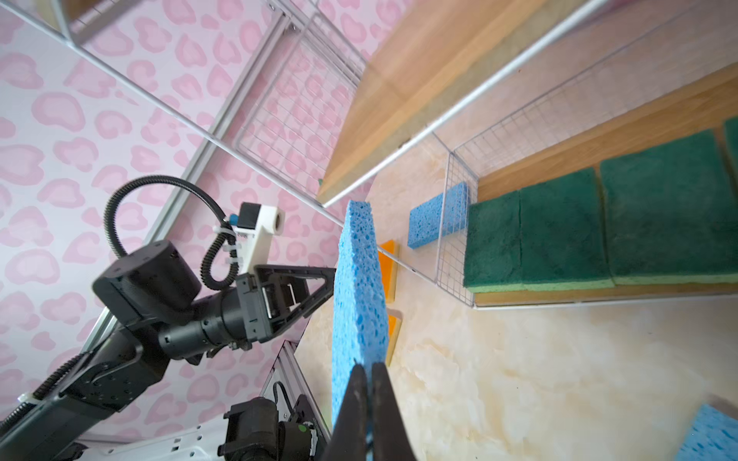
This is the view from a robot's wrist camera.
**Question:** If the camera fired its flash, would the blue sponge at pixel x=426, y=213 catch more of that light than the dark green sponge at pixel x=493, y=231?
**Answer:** no

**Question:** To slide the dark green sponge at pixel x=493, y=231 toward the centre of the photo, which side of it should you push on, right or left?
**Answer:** right

